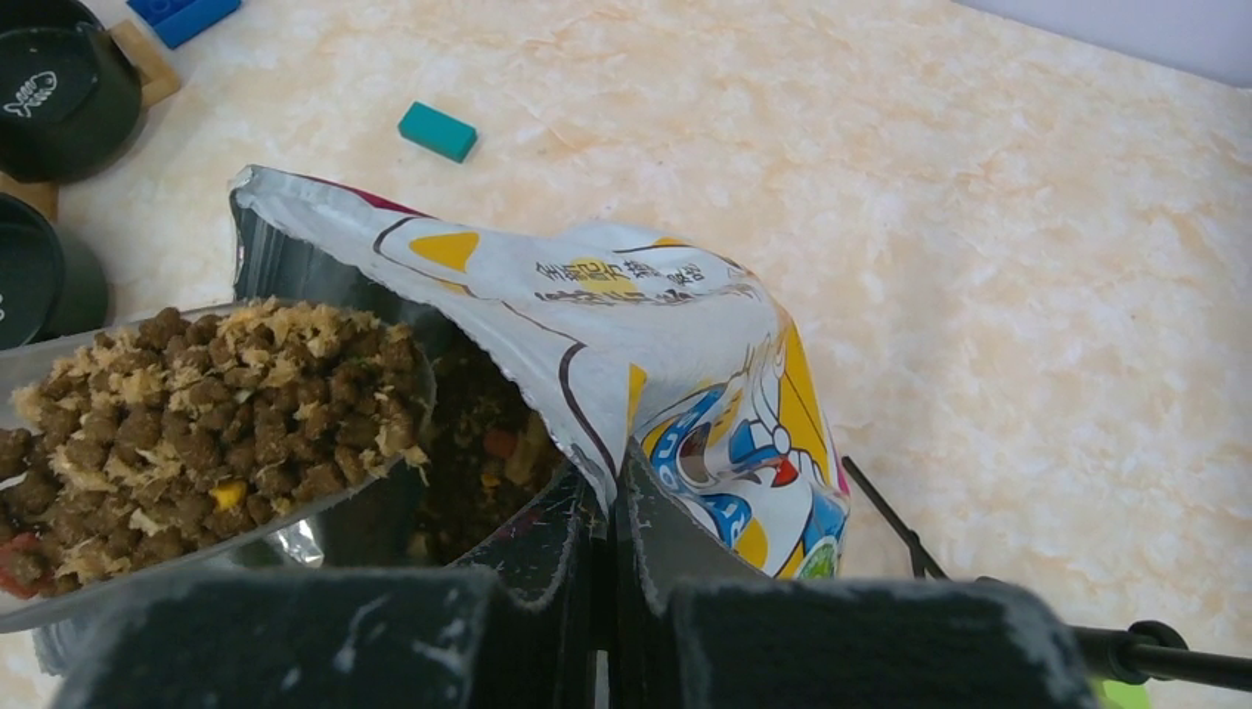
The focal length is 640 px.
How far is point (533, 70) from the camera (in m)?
0.490
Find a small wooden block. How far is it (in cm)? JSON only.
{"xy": [158, 74], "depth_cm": 43.8}
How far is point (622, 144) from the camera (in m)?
0.476
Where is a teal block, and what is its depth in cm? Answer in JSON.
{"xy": [431, 129], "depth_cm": 45.2}
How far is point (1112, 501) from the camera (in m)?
0.427
